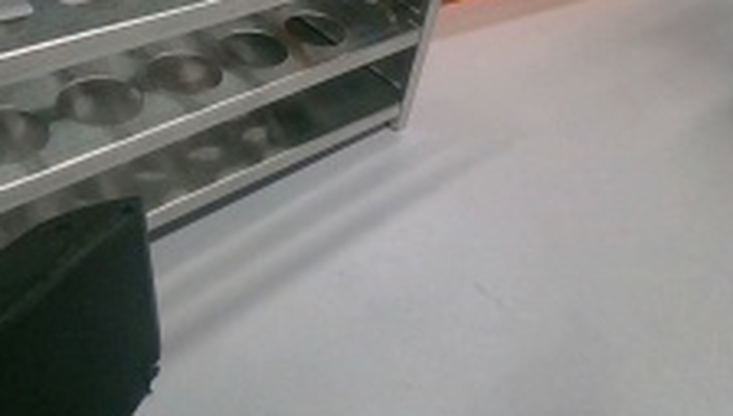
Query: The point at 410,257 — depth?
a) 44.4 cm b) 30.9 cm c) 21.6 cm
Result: c)
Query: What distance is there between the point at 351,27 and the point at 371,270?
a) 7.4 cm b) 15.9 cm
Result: a)
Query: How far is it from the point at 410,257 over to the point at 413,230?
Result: 1.2 cm
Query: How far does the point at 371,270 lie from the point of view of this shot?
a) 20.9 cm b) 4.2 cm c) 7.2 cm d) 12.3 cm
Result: a)
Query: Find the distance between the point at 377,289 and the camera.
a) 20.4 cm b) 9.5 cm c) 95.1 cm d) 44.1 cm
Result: a)
